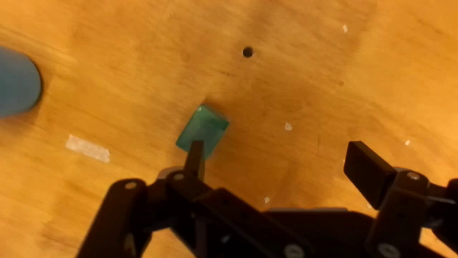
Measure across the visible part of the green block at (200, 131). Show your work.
Actual size: about 2.9 cm
Edges: (187, 123), (218, 142)
Size in pixels = sqrt((218 - 187)^2 + (142 - 123)^2) = 36 px
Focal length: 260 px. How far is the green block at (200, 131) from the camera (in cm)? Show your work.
Depth = focal length * actual size / size in pixels = 260 * 2.9 / 36 = 20.9 cm
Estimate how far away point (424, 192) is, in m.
0.104
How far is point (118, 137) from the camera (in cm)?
24.3
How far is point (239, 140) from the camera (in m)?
0.242
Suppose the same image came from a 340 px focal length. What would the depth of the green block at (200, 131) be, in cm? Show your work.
Depth = focal length * actual size / size in pixels = 340 * 2.9 / 36 = 27.4 cm
